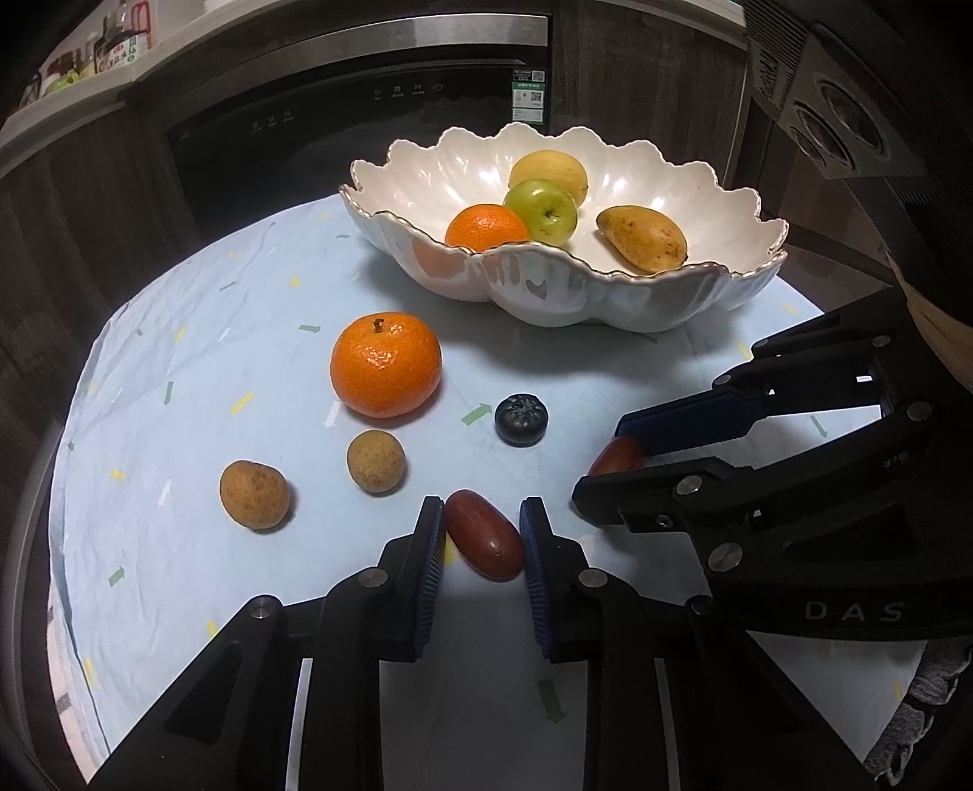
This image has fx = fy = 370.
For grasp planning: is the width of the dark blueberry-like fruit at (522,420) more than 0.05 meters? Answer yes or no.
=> No
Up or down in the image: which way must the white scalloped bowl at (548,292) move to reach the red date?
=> Down
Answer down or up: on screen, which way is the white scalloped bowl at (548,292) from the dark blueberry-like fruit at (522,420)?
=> Up
